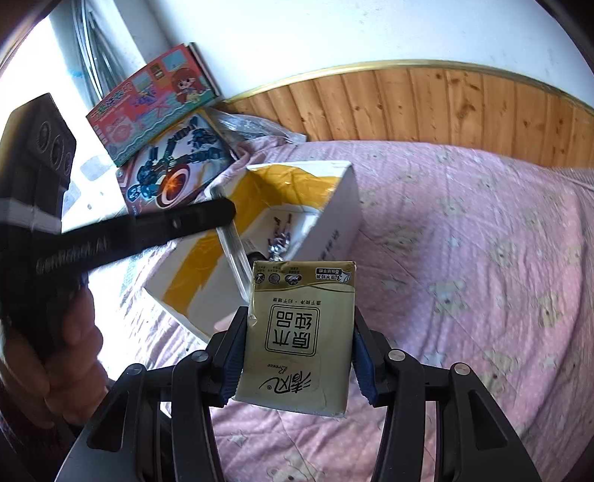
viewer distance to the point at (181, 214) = 111 millimeters.
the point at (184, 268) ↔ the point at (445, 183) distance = 525 millimeters.
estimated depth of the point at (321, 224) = 263 millimeters.
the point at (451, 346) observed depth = 210 millimeters.
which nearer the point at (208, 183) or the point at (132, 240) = The point at (132, 240).
